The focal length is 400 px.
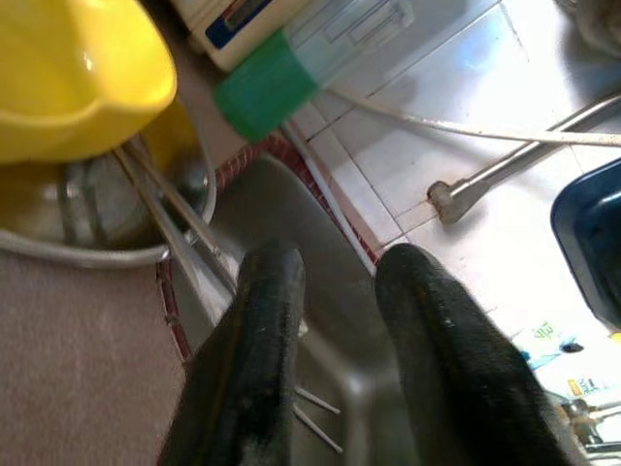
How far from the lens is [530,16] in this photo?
17.21 inches

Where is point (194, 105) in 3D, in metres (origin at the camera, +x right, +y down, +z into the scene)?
(-0.090, -0.098, 0.295)

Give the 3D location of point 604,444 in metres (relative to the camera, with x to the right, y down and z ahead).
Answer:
(0.462, 0.332, 0.609)

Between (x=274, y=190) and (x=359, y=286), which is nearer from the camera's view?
(x=274, y=190)

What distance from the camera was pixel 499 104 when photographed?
477mm

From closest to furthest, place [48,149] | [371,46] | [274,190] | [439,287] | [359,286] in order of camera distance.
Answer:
[439,287] → [48,149] → [371,46] → [274,190] → [359,286]

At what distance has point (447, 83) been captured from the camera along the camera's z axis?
0.47 metres

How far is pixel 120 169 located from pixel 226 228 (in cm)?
28.2

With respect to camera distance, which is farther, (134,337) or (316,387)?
(316,387)

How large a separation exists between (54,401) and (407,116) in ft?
1.48

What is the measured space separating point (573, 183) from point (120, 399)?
0.57m

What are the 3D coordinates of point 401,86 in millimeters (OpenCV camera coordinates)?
(109, -182, 477)

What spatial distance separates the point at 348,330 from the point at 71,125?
47.1 cm

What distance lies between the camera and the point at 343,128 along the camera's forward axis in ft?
1.66

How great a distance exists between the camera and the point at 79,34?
0.16 metres

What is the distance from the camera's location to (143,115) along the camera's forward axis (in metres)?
0.14

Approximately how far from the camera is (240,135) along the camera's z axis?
33.8 centimetres

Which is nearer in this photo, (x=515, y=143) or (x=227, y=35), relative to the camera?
(x=227, y=35)

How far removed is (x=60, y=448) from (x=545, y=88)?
55.6cm

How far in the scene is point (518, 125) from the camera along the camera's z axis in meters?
0.48

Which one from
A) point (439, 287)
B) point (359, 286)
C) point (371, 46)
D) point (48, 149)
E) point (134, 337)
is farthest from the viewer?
point (359, 286)

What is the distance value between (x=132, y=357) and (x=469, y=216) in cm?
49.4

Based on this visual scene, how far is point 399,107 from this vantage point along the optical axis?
1.600ft
